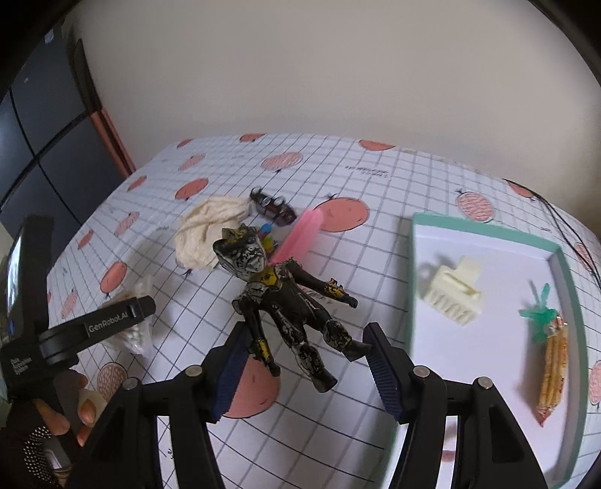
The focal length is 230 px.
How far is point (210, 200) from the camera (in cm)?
24.8
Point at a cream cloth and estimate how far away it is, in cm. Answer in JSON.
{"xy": [201, 228], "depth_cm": 25.0}
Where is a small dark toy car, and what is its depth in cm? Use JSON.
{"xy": [274, 207], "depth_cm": 25.8}
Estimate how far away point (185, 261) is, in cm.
25.1
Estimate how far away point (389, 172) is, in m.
0.316
